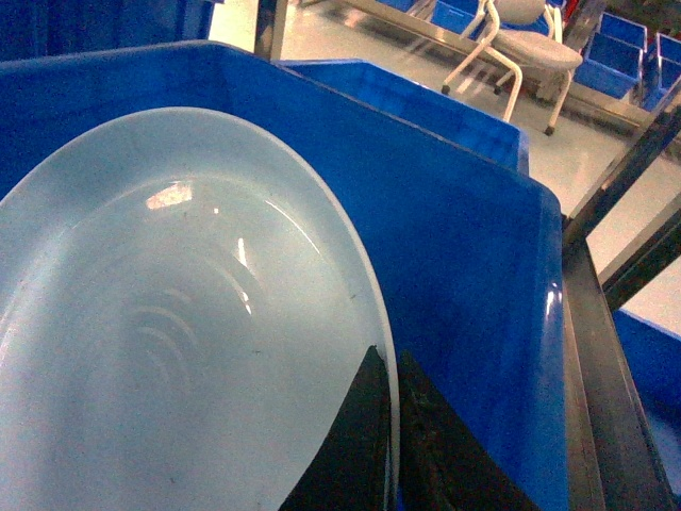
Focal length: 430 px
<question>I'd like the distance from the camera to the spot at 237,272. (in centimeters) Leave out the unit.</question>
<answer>12.8</answer>
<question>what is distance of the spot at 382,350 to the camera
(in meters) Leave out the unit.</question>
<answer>0.091</answer>
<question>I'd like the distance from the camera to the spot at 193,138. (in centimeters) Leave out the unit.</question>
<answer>13.0</answer>
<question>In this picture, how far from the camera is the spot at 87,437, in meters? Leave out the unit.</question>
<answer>0.128</answer>
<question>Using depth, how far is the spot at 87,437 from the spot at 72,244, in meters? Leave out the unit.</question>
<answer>0.066</answer>
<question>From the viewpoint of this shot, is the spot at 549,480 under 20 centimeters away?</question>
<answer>Yes</answer>
